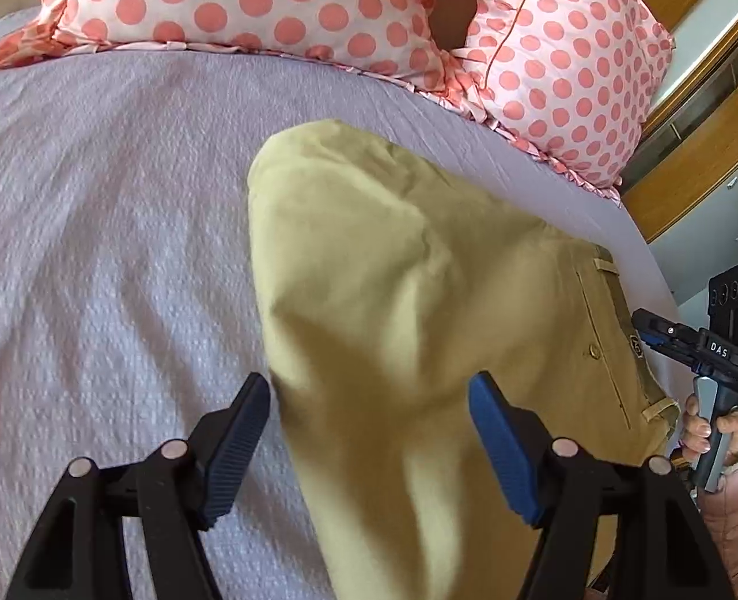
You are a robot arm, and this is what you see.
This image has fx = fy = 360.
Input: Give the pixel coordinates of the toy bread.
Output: The camera can't see the toy bread from here.
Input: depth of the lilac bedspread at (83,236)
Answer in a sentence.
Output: The z-distance from the camera to the lilac bedspread at (83,236) is 11.7 centimetres.
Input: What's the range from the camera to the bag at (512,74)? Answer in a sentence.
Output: I can't see the bag here.
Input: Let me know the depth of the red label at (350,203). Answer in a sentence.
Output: I can't see the red label here.
